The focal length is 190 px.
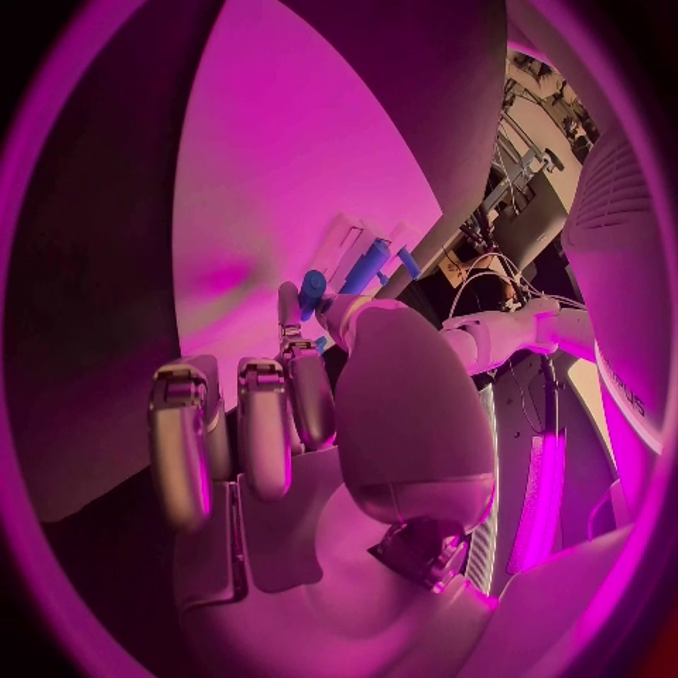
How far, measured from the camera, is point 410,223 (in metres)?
0.232

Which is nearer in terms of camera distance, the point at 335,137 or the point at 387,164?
the point at 335,137

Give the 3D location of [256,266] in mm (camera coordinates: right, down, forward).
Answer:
(-51, -38, 116)

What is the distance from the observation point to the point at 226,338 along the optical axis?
0.150m

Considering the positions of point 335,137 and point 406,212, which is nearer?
point 335,137

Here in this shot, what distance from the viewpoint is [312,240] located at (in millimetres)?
136

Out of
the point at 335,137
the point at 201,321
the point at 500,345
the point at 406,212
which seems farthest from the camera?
the point at 500,345

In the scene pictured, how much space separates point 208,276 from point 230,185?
0.045m

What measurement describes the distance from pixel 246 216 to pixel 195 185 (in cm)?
3.1

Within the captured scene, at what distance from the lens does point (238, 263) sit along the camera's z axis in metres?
0.102

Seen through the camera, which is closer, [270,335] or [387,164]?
[387,164]

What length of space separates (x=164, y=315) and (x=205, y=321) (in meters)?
0.030

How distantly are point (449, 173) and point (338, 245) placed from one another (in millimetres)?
201

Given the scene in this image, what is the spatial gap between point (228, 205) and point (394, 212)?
6.70 inches

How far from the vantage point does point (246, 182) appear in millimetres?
70

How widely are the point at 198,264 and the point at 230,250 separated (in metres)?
0.019

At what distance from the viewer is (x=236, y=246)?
93 mm

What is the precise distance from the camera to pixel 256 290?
134 millimetres

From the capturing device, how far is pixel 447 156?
0.508 feet

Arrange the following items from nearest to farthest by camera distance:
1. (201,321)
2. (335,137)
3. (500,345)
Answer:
(335,137)
(201,321)
(500,345)

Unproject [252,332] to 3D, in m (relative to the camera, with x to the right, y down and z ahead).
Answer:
(-0.079, -0.004, 0.175)

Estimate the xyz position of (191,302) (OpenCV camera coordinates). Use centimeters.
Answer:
(-8.6, -1.7, 9.5)

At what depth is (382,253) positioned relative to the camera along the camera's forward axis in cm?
16.3
